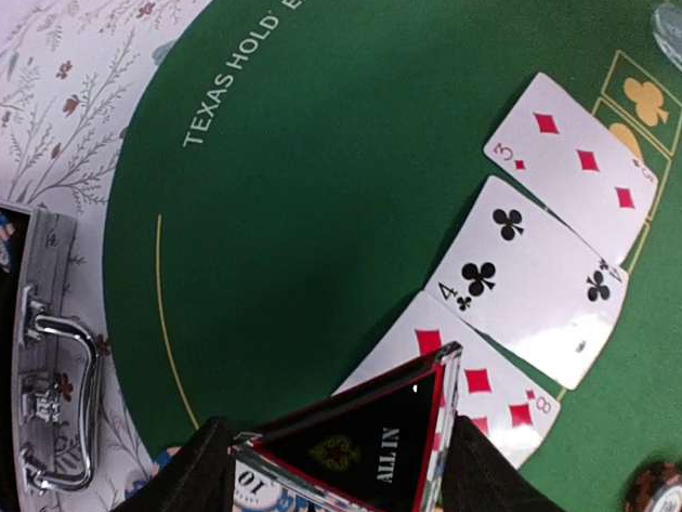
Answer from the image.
1. Judge whether the poker chips @ (254, 484) lies more than 89 mm away from the camera. Answer yes or no.
yes
2. Compute the depth of the metal case @ (48, 354) in camera coordinates. In millimeters, please.
155 mm
3. Please determine whether point (97, 385) is closer to the camera than point (634, 313). Answer yes or no.
no
4. Say the depth of point (499, 180). In millimeters, please.
147 mm
5. which is nearer, point (196, 460) or point (489, 57)
point (196, 460)
6. Give me the depth of point (138, 304). In millimeters, please.
159 mm
